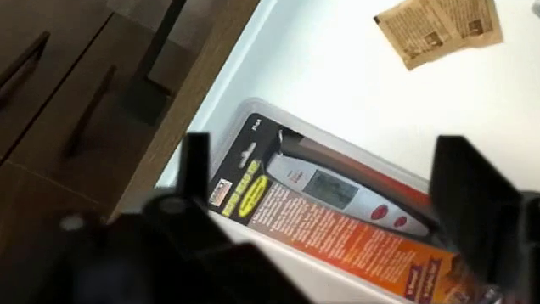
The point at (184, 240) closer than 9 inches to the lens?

Yes.

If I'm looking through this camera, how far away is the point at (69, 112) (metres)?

Somewhere near 0.774 metres.

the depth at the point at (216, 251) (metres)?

Close to 0.103 metres.

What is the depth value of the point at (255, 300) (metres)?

Close to 0.091 metres.

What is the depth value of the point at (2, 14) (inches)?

Roughly 35.3 inches.

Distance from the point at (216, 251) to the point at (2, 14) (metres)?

About 0.914 metres, straight-line.

